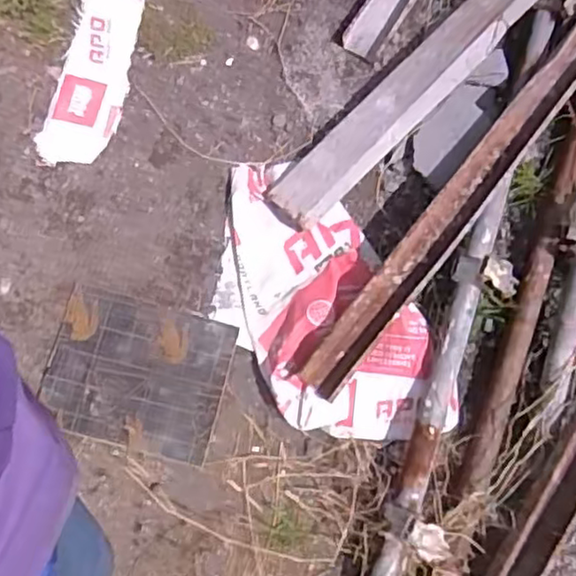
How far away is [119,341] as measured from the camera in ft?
3.987

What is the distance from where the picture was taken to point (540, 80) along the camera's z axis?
122.5 centimetres

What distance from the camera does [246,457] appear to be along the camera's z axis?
1.229 meters

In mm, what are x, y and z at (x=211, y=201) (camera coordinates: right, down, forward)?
(-150, -171, 1273)

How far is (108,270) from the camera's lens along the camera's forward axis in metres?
1.233

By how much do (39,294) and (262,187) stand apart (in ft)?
1.501

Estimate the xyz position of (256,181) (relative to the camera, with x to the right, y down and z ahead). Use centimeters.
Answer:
(-6.2, -20.9, 127.6)

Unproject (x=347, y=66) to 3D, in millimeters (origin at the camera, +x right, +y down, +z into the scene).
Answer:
(122, -453, 1305)

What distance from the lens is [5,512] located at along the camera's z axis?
0.436 m

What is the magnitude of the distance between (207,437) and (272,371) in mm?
166

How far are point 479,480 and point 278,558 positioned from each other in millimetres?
368

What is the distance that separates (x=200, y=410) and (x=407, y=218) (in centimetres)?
53.6

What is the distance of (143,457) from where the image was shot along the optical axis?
120.8 cm

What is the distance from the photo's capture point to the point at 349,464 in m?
1.230

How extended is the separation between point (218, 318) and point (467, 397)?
48.3 centimetres

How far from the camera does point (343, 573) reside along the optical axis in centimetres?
122.9

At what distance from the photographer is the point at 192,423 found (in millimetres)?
1219

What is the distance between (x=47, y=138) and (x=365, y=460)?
85.2cm
